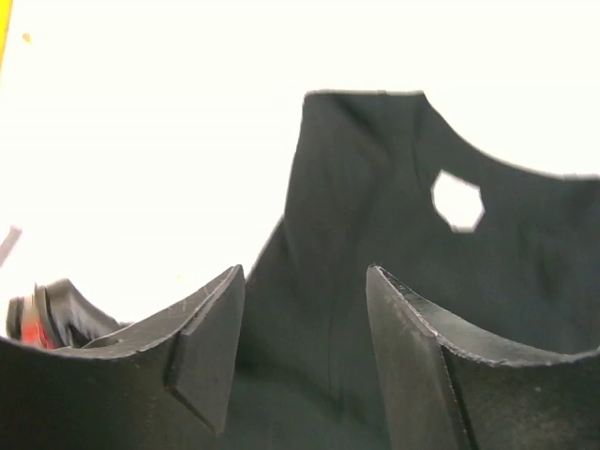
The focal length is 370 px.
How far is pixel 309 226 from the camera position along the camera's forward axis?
286 mm

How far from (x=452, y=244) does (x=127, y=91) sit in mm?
297

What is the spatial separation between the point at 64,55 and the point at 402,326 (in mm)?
390

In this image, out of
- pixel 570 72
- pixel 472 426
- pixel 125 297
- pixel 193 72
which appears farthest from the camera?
pixel 125 297

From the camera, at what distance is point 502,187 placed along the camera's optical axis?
0.250m

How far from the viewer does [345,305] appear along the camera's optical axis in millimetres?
283

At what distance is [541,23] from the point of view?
0.236 metres

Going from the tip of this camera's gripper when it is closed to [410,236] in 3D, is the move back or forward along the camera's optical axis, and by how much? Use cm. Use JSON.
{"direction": "forward", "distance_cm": 11.8}

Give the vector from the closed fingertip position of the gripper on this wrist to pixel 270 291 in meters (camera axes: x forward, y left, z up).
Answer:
(0.149, 0.028, -0.031)

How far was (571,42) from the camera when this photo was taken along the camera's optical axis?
9.17 inches

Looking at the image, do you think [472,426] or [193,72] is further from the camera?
[193,72]

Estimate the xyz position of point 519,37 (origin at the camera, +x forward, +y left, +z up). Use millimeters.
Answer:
(240, -140, 127)

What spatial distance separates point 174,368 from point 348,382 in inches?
9.50

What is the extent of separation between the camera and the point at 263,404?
306 millimetres

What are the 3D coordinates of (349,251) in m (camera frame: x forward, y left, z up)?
(0.279, -0.031, -0.016)

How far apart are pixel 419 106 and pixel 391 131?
0.084 feet

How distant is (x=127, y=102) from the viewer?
31.9cm

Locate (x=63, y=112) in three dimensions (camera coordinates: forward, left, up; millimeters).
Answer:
(337, 226, 109)

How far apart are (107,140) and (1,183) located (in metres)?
0.135

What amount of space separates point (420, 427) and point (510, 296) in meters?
0.210

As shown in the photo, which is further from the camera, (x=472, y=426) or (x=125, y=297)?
(x=125, y=297)

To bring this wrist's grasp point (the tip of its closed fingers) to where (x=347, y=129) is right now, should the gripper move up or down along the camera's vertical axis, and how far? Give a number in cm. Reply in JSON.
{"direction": "up", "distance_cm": 9.3}

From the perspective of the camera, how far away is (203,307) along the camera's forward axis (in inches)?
3.87

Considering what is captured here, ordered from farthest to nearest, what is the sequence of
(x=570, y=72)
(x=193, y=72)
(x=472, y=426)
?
(x=193, y=72) → (x=570, y=72) → (x=472, y=426)

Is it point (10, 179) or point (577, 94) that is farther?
point (10, 179)

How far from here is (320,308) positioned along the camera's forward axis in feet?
0.946

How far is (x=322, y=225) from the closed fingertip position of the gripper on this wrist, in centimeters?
13.6
